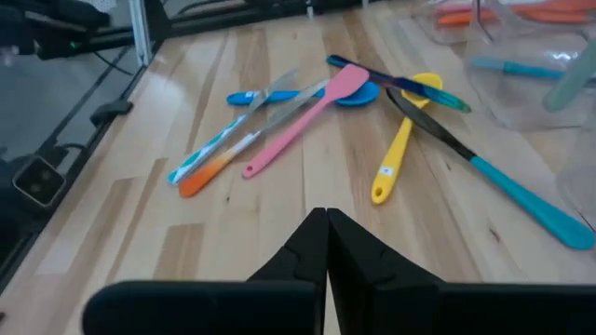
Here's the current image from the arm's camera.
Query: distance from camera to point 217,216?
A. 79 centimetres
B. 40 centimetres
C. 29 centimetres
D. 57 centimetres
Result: C
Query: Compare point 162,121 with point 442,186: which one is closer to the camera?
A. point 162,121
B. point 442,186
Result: B
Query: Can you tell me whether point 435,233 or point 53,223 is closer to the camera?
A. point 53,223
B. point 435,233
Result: B
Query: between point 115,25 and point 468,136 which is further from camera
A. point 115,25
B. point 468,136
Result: A
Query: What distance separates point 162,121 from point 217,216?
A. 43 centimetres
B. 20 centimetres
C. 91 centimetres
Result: B
